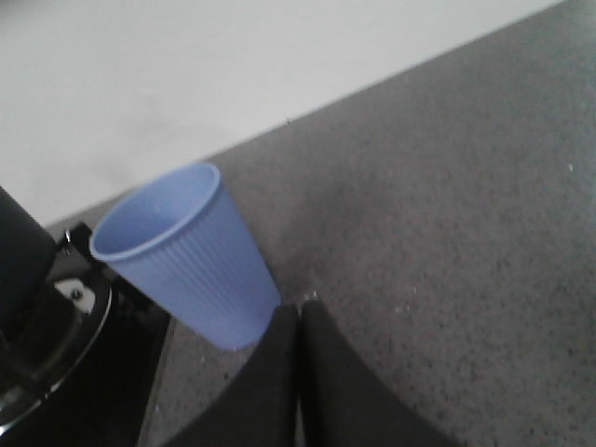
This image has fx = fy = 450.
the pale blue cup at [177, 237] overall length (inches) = 4.6
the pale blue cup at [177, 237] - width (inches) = 2.6
